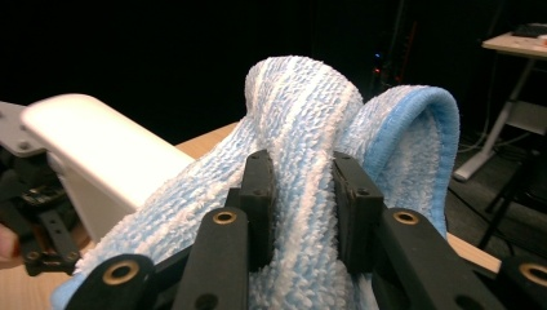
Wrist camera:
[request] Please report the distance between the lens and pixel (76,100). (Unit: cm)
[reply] around 15.7 centimetres
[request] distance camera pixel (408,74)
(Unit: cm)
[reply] around 203.7 centimetres
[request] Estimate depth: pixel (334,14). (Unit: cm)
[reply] around 153.9 centimetres
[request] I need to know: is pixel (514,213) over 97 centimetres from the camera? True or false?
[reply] true
